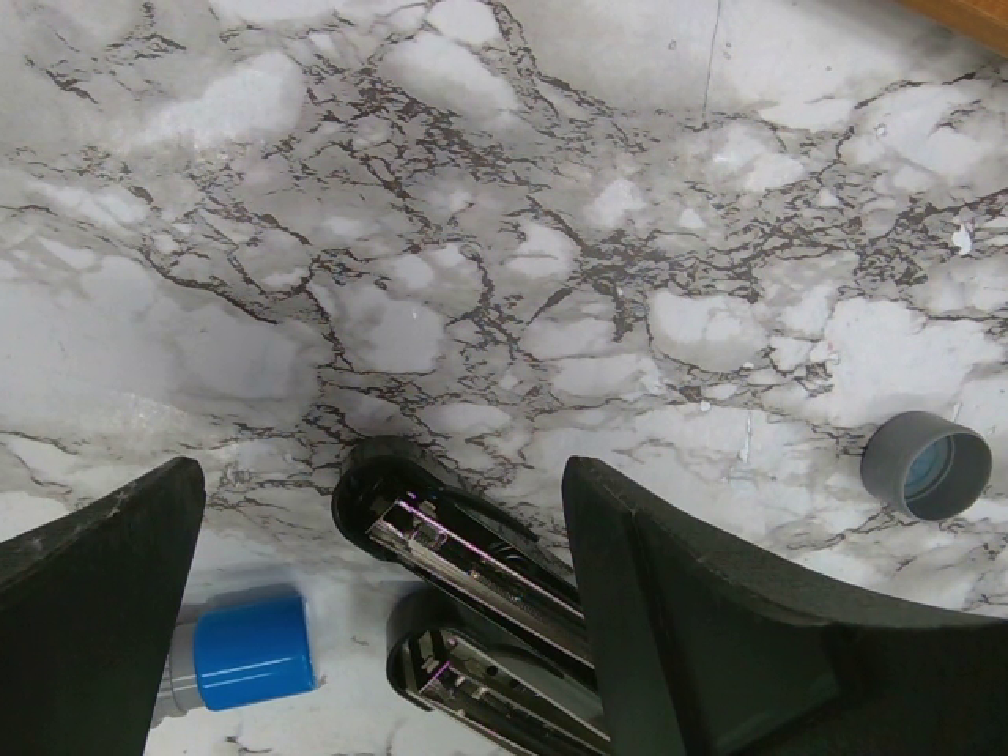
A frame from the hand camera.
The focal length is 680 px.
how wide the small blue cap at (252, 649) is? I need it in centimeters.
3.2 cm.
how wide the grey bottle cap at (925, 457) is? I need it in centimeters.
3.7 cm.
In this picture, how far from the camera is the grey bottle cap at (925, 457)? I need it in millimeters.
224 mm.
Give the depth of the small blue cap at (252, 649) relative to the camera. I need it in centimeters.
18.8 cm.
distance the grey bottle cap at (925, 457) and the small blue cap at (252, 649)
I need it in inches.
8.8 in.
